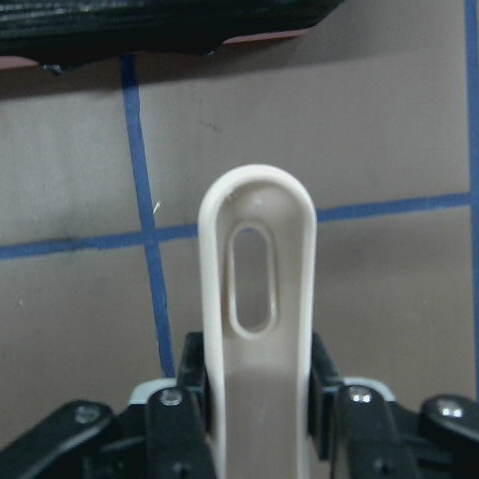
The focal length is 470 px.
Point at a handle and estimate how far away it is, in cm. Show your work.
Pixel: (257, 368)
Edges: (204, 321), (310, 321)
Size in the image = 310 - 204 = 106 px
Real size: about 3.2 cm
Distance = focal length * real size / size in the image = 470 * 3.2 / 106 = 14.2 cm
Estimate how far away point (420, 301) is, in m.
0.348
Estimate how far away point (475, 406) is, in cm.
10.2
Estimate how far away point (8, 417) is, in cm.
34.1
